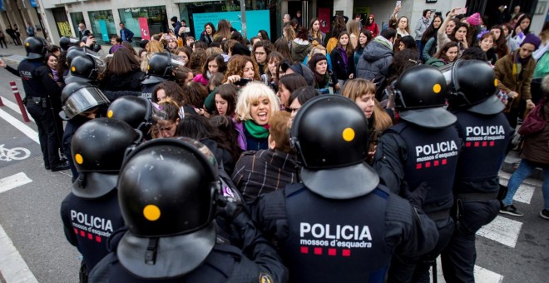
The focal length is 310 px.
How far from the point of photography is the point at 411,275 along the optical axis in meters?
2.56

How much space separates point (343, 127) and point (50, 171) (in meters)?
6.36

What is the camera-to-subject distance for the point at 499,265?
3.35 metres

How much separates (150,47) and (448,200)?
20.6 ft

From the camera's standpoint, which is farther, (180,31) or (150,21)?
(150,21)

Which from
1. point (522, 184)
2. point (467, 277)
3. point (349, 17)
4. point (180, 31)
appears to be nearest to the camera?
point (467, 277)

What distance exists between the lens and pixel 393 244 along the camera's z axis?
1519mm

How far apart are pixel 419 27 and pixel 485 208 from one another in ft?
27.6

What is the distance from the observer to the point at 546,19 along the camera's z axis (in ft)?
43.1

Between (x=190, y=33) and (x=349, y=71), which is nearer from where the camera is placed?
(x=349, y=71)

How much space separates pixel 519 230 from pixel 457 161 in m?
2.25

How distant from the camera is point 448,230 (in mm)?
2453

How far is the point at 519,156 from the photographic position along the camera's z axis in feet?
13.4

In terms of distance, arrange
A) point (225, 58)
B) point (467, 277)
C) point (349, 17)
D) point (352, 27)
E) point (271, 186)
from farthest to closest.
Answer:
point (349, 17) → point (352, 27) → point (225, 58) → point (467, 277) → point (271, 186)

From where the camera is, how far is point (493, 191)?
2662 millimetres

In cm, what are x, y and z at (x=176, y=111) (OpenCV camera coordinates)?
(-98, -29, 311)

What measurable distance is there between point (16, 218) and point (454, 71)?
19.2ft

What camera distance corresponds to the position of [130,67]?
202 inches

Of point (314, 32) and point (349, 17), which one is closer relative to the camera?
point (314, 32)

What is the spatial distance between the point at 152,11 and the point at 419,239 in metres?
19.2

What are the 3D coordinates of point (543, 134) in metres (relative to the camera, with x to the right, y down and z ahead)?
(3.26, -0.09, 3.78)

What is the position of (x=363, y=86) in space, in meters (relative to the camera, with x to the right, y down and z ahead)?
(0.86, -0.53, 3.01)

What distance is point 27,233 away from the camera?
418 cm
